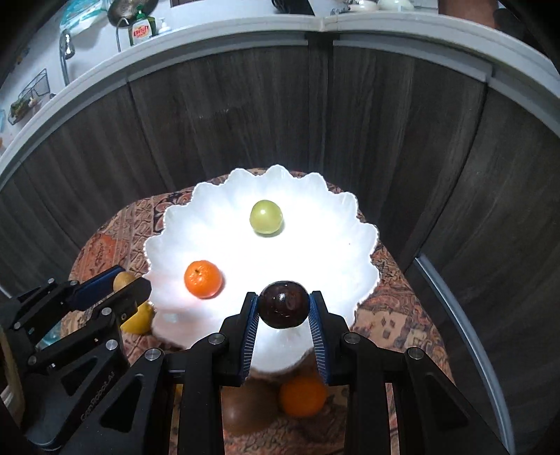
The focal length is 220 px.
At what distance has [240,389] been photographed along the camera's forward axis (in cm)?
15.9

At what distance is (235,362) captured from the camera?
2.64 inches

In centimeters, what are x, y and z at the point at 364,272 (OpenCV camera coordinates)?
(8.6, 3.4, 21.8)

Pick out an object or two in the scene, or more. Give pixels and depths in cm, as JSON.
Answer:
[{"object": "white scalloped bowl", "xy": [315, 252], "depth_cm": 29.3}, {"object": "dark plum", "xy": [284, 305], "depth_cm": 10.5}, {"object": "yellow fruit", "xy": [140, 320], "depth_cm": 20.7}, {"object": "green fruit", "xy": [266, 217], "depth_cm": 29.1}, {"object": "brown fruit", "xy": [245, 406], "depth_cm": 14.5}, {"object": "small orange", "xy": [203, 278], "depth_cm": 23.8}]

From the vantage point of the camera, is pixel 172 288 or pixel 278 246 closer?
pixel 172 288

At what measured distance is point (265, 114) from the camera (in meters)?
0.448

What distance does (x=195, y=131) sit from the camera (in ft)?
1.370

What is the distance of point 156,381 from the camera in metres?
0.050

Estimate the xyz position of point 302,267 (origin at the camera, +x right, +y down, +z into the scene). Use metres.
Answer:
(0.025, 0.035, 0.282)

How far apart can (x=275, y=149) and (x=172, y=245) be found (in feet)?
1.255

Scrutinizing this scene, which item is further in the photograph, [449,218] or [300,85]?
[300,85]

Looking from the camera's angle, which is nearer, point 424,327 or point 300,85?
point 424,327

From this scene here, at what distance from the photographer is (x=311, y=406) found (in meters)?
0.153

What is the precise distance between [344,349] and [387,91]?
0.382 metres

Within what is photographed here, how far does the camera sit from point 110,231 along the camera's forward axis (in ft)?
1.167

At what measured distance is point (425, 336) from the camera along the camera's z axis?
8.03 inches

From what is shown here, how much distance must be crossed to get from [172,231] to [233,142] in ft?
0.993

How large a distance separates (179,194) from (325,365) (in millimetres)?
437
